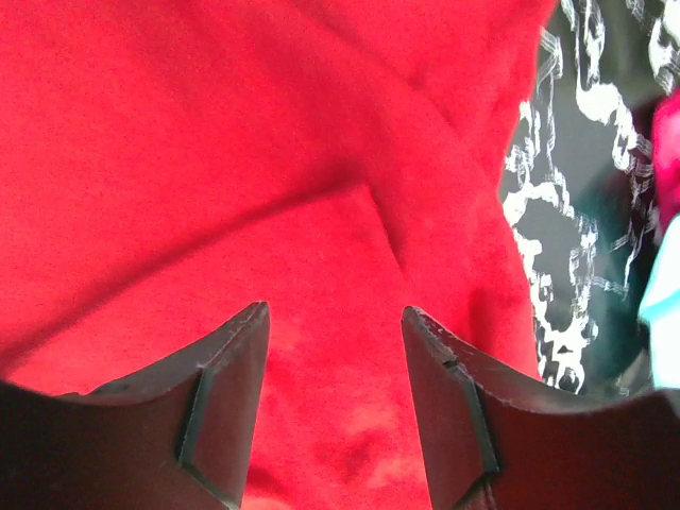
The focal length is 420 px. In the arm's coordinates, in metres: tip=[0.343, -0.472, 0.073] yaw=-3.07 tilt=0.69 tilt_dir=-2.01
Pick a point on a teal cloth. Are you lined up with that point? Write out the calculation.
Teal cloth: pixel (660, 307)
Where the gripper would land if lowered straight down: (305, 280)
Gap right in the image ≈ 0.251 m
Gap up in the image ≈ -0.046 m
Image right, in the arm's axes = (cos(yaw), sin(yaw)) = (cos(-3.07), sin(-3.07)) = (-0.997, -0.072)
Image up, in the arm's axes = (-sin(yaw), cos(yaw)) = (0.072, -0.997)
Move = gap right × image right + gap up × image up = 0.251 × (-0.997, -0.072) + (-0.046) × (0.072, -0.997) = (-0.254, 0.028) m
Target = tip + move = (0.343, -0.472) + (-0.254, 0.028) = (0.089, -0.444) m
Length of the move = √((-0.254)² + 0.028²) = 0.256 m
Lined up (within 0.02 m)? 0.256 ≥ 0.02, so no
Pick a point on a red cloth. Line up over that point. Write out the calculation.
Red cloth: pixel (210, 156)
Where the gripper would land if lowered straight down: (305, 280)
Gap right in the image ≈ -0.035 m
Gap up in the image ≈ 0.053 m
Image right, in the arm's axes = (cos(yaw), sin(yaw)) = (cos(-3.07), sin(-3.07)) = (-0.997, -0.072)
Image up, in the arm's axes = (-sin(yaw), cos(yaw)) = (0.072, -0.997)
Move = gap right × image right + gap up × image up = -0.035 × (-0.997, -0.072) + 0.053 × (0.072, -0.997) = (0.039, -0.050) m
Target = tip + move = (0.343, -0.472) + (0.039, -0.050) = (0.382, -0.522) m
Length of the move = √(0.039² + (-0.050)²) = 0.063 m
Lined up before moving (within 0.02 m)? 0.063 ≥ 0.02, so no
